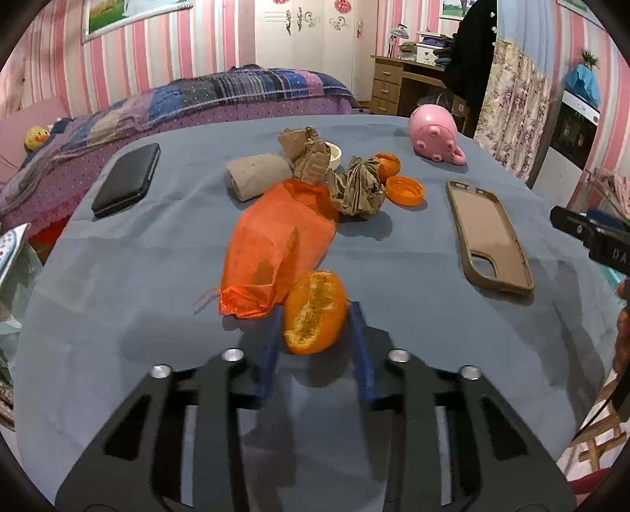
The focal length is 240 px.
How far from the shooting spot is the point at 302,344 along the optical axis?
0.105 m

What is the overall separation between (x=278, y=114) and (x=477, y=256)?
3.646 ft

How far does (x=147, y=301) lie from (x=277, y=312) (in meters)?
0.101

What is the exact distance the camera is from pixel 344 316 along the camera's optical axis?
0.116m

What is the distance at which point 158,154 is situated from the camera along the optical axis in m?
0.286

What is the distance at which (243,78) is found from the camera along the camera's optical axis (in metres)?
0.907

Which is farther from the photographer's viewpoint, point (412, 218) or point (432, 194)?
point (432, 194)

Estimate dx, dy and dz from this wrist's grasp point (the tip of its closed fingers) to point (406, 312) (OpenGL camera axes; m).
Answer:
(0.056, -0.003, -0.008)

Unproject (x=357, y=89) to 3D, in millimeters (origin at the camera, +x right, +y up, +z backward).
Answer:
(529, 2022, -2541)

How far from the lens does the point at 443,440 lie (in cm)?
7.9

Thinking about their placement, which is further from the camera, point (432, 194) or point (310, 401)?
point (432, 194)

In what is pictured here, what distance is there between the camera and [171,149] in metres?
0.302

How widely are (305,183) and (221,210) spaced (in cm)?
8.0

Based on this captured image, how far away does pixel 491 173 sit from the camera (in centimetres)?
30.6

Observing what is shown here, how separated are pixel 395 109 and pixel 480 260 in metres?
2.375

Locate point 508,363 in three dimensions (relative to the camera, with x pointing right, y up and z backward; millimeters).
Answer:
(126, -74, -108)

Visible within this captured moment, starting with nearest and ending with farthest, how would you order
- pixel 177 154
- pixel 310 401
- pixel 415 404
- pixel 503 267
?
pixel 415 404 < pixel 310 401 < pixel 503 267 < pixel 177 154

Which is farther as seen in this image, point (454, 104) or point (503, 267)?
point (454, 104)

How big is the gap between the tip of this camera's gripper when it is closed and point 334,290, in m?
0.021

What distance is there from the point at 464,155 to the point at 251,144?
324 mm

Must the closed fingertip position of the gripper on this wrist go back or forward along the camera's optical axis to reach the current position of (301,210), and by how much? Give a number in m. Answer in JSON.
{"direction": "forward", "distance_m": 0.061}

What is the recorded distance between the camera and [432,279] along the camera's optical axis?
156 mm

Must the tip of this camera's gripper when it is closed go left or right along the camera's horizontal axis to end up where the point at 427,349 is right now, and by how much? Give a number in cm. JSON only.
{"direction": "right", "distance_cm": 6.5}

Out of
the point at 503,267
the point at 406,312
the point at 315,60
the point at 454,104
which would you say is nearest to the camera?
the point at 406,312

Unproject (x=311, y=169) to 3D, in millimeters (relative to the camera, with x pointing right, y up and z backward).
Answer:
(-3, 71, -207)

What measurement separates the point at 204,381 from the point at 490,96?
1345 millimetres

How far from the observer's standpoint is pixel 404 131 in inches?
14.46
